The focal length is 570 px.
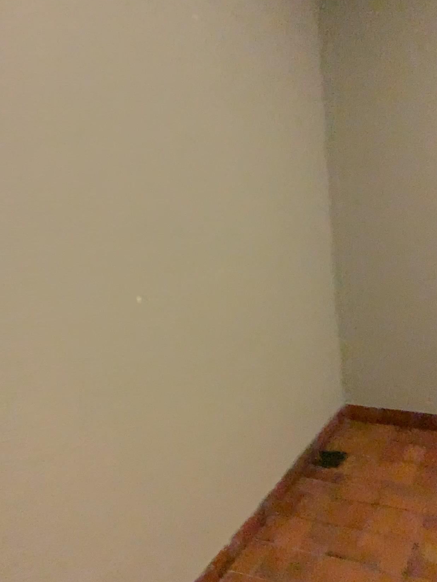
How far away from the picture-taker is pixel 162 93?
1.85 meters

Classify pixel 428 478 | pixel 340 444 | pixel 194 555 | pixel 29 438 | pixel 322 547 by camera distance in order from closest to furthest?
pixel 29 438, pixel 194 555, pixel 322 547, pixel 428 478, pixel 340 444

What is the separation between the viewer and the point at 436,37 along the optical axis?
2663mm

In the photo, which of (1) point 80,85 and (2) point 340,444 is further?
(2) point 340,444

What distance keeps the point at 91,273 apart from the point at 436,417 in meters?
2.28

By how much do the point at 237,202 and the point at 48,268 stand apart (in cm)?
108

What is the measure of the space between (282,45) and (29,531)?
2.36 meters

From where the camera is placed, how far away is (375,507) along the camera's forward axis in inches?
94.1

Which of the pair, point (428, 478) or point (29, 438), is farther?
point (428, 478)

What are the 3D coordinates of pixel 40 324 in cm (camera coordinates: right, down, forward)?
(-44, 8, 140)

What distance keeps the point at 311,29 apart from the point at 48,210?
2180mm

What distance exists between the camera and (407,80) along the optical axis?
2.77 m

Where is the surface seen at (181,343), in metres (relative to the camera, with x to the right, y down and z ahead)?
(-0.13, 0.18, 1.95)

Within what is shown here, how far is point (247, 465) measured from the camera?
2.42 meters

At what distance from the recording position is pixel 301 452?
289 cm

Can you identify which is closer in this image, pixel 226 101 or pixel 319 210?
pixel 226 101

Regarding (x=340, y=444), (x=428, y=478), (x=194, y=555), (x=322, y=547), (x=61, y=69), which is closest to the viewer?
(x=61, y=69)

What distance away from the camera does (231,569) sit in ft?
6.89

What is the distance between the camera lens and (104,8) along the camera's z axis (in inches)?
63.0

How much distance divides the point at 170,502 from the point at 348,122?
2089mm

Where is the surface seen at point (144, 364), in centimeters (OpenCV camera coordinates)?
(-23, 23, 177)

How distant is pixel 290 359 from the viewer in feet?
9.26

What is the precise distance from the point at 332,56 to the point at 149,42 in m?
1.47
